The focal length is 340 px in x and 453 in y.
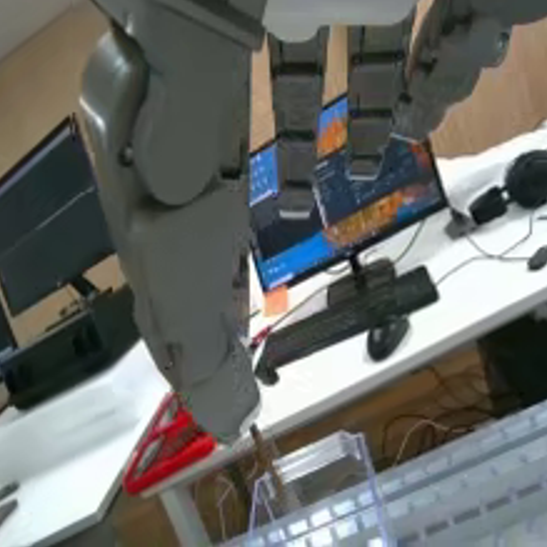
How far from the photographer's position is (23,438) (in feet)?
3.389

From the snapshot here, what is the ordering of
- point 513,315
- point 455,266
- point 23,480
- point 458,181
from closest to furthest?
point 513,315, point 455,266, point 458,181, point 23,480

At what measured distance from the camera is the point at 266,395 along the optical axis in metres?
0.755

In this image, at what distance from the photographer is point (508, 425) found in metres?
0.321

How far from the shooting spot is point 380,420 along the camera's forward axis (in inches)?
68.52

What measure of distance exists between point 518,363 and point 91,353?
115.1 cm

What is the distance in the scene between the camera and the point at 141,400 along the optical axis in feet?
3.313

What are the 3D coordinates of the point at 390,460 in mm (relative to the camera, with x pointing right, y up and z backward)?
(518, -624, -1504)

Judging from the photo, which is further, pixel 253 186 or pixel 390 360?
pixel 253 186

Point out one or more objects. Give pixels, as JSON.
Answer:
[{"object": "clear container", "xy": [320, 478]}]

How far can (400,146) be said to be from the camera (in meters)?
0.911

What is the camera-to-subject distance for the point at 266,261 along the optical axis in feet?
3.426

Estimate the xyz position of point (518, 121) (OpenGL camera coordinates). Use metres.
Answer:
(1.667, 0.783, -2.294)

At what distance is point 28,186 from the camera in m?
1.090

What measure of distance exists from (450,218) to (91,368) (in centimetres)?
115.3

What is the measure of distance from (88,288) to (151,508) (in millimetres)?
1367

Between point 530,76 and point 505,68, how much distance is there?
17.2 centimetres

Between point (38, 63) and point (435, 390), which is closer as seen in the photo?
point (435, 390)
